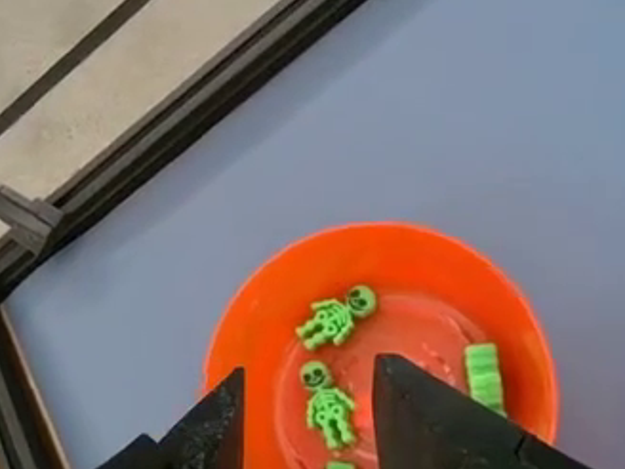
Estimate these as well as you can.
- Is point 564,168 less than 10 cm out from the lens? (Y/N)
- N
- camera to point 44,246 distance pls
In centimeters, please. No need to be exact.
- The depth is 30 cm.
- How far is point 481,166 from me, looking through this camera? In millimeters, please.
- That's 268 mm.
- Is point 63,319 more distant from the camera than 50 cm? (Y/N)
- N
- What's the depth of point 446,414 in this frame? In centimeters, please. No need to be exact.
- I'd estimate 8 cm.
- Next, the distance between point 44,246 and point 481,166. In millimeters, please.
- 210 mm
